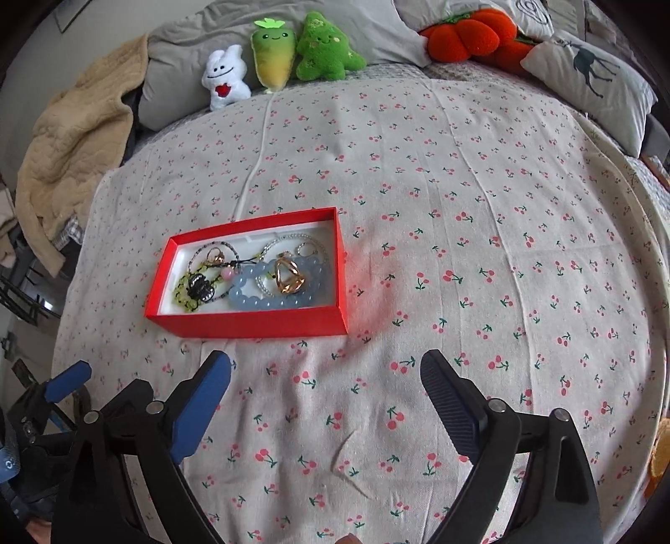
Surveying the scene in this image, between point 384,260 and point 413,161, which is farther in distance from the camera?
point 413,161

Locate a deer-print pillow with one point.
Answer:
[591, 79]

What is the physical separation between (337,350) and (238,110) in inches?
18.95

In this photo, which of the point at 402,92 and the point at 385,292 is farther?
the point at 402,92

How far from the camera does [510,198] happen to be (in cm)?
23.6

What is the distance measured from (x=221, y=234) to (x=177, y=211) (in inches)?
7.04

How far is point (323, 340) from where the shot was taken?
215 mm

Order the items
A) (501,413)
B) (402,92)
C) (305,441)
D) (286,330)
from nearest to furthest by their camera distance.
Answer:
1. (501,413)
2. (305,441)
3. (286,330)
4. (402,92)

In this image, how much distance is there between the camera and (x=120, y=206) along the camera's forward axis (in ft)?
1.494

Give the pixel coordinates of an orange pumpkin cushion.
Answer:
(465,35)

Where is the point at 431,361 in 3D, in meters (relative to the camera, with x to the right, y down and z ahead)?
(0.043, 0.032, 0.098)

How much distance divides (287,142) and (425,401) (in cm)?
39.2

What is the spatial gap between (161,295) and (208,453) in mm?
157

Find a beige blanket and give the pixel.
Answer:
[75,142]

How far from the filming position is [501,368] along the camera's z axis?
16.3 centimetres

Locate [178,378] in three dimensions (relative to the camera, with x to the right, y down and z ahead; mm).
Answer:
(-153, 98, 218)

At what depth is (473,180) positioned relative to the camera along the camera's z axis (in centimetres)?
25.9

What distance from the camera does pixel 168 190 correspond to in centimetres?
38.8

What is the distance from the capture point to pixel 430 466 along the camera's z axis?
138 mm

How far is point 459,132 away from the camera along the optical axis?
11.96 inches
